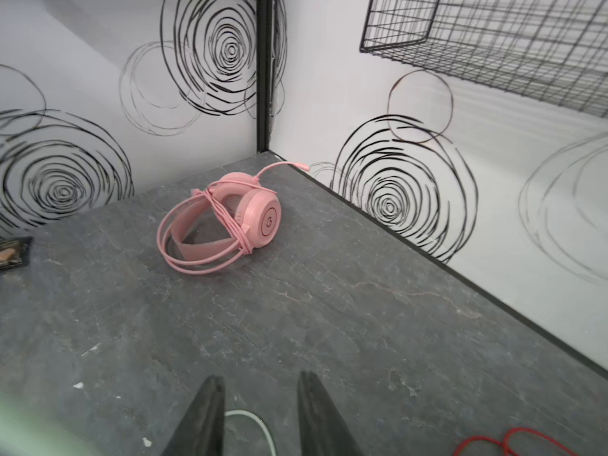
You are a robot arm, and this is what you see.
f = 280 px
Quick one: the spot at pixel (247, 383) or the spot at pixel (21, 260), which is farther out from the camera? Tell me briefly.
The spot at pixel (21, 260), I'd say.
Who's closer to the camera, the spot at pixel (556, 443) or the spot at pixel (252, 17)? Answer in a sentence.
The spot at pixel (556, 443) is closest.
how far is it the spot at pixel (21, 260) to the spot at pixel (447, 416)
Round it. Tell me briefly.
Just about 68 centimeters.
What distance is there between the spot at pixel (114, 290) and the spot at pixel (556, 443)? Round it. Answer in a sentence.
The distance is about 60 centimeters.
